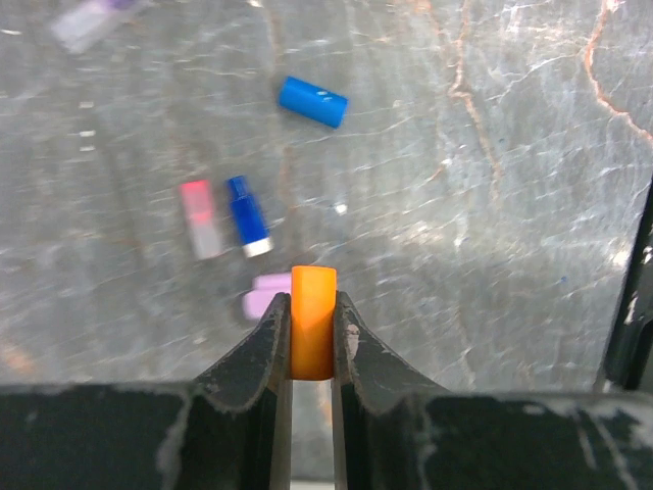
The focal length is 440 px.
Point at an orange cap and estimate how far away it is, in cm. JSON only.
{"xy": [312, 325], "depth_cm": 11.9}
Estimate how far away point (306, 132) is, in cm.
21.9
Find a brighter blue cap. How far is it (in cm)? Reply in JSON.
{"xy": [312, 100], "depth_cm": 20.3}
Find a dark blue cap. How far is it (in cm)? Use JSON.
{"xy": [248, 214], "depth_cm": 21.7}
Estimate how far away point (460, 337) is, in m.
0.247
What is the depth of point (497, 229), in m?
0.233
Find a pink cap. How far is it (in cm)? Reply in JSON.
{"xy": [200, 216], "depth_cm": 22.2}
